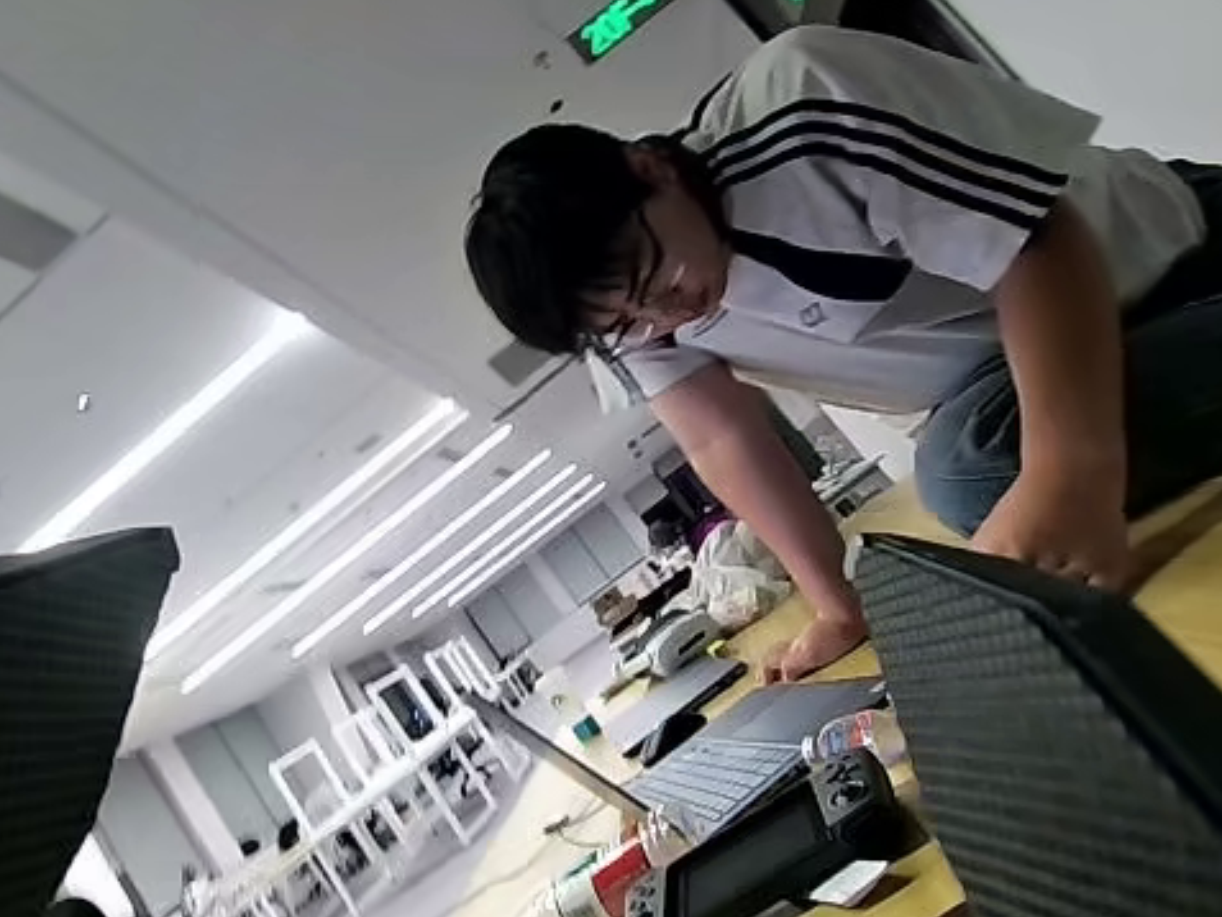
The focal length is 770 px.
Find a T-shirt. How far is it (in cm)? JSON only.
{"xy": [882, 170], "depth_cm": 70.5}
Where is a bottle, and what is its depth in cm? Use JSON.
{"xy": [872, 728], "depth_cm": 56.0}
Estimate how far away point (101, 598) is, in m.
0.08
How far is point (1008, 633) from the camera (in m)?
0.06
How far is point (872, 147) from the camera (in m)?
0.70
